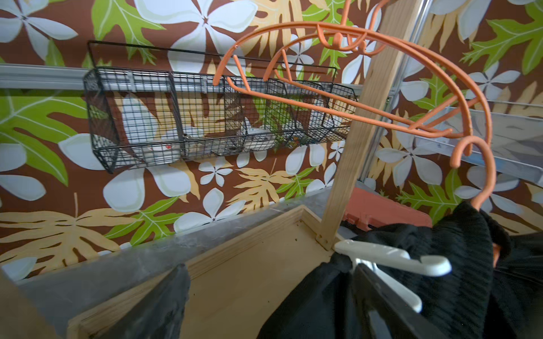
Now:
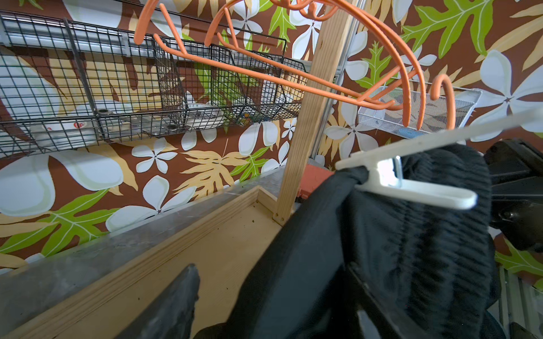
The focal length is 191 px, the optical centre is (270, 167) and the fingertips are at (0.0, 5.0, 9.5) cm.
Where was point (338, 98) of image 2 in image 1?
[387, 126]
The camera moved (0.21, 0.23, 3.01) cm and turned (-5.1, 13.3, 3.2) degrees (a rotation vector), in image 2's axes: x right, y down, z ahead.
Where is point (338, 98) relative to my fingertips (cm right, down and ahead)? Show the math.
Match in image 1: (387, 126)
Lens distortion: small, but non-square pixels can throw off triangulation
Depth ~ 25.5 cm
Right of the camera ~ 9.1 cm
Down from the camera ~ -8.8 cm
Offset = (right, down, depth) - fingertips = (9.1, -8.8, 25.5) - (0.0, 5.0, 9.5) = (9.1, -13.8, 16.0) cm
Between the fingers? no
